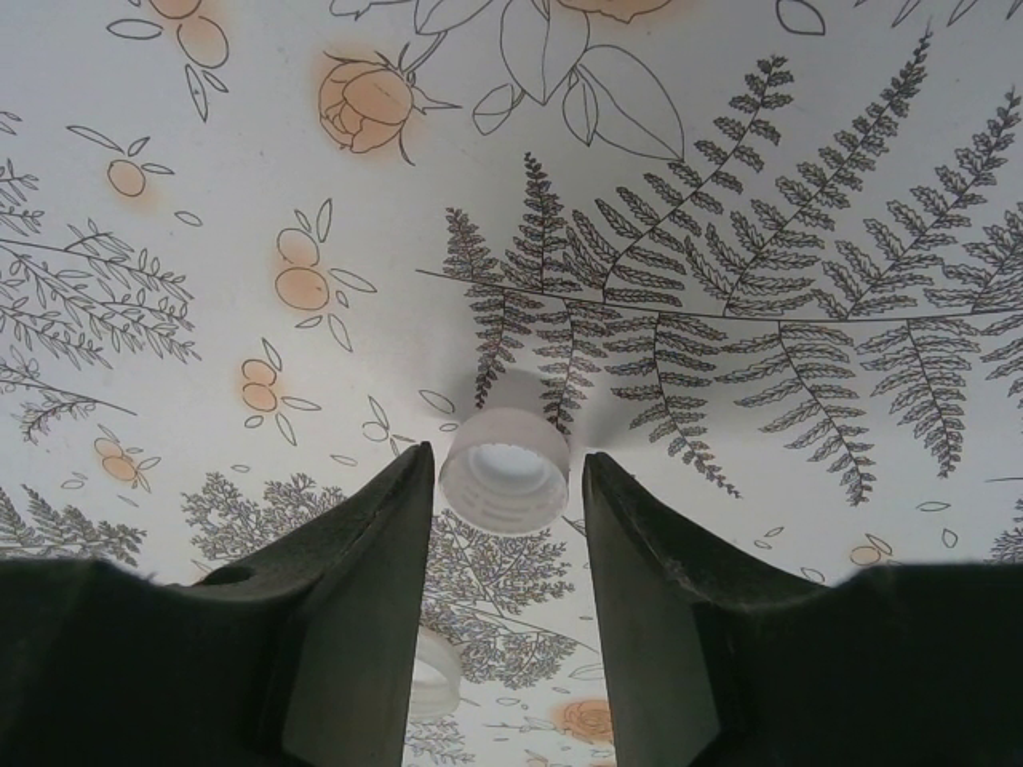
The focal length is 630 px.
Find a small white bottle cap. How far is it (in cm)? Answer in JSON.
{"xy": [505, 467], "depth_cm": 14.9}
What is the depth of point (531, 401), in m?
0.152
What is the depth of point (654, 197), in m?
0.121
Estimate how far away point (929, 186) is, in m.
0.112
